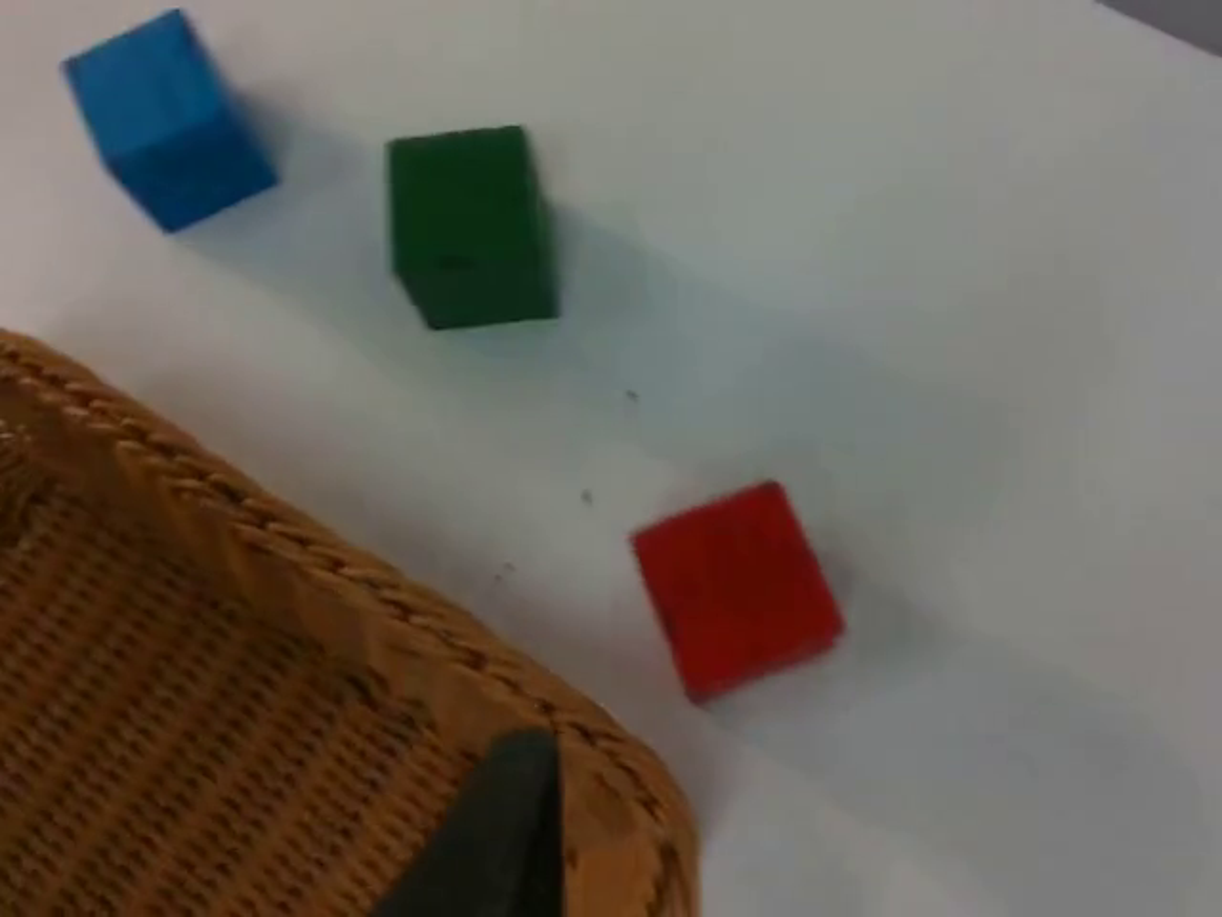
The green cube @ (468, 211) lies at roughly 38.2 centimetres from the camera.
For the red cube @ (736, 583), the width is 4.8 centimetres.
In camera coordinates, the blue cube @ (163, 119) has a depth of 40.3 centimetres.
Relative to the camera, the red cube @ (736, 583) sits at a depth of 33.6 centimetres.
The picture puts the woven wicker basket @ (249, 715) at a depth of 37.9 centimetres.
